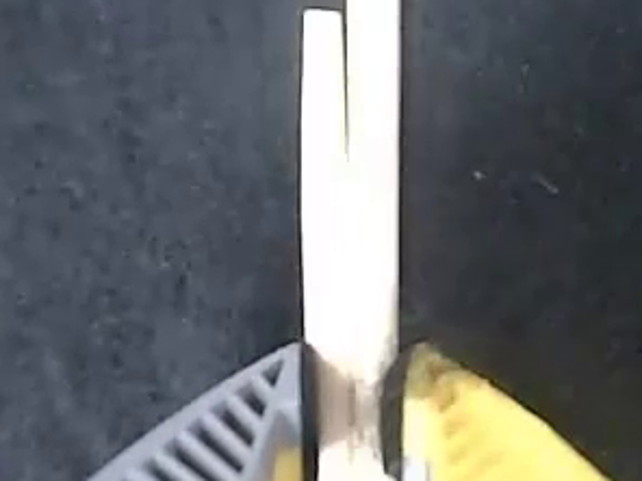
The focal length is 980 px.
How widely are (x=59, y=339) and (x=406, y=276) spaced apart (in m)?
0.039

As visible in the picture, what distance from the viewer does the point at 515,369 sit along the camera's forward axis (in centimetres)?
10.4

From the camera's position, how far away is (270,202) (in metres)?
0.103

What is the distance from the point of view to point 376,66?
0.096 meters

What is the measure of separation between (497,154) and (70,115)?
0.043 meters

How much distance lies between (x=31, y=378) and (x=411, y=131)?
51 millimetres

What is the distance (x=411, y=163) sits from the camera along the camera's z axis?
3.85 inches

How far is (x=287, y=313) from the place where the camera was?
0.107 metres

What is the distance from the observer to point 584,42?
0.299 ft

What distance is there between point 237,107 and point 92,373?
3.5 cm

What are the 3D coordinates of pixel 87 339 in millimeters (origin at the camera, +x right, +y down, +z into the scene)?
(-26, 11, 110)

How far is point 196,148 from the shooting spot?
4.00 inches

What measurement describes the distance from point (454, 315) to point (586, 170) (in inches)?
0.82

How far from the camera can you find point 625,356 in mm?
102

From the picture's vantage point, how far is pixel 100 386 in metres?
0.112

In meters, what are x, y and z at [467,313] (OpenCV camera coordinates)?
(0.015, 0.008, 0.103)

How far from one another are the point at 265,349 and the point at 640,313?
0.040m

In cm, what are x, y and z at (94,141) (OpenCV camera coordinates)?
(-2.3, -1.0, 10.2)
